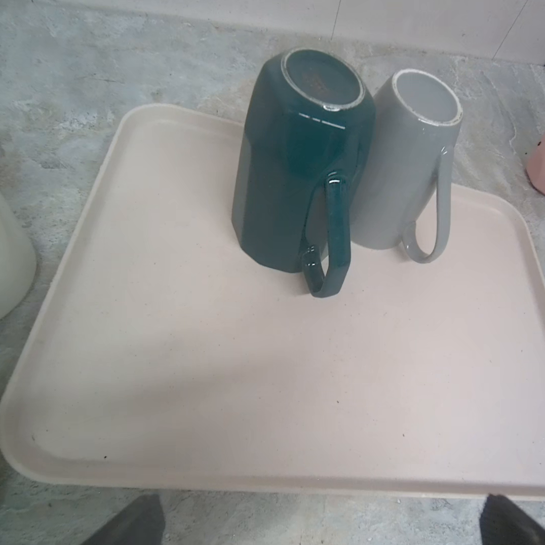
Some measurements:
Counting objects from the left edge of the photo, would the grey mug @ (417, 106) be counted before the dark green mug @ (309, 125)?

No

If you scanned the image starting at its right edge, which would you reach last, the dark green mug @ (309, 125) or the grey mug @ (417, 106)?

The dark green mug

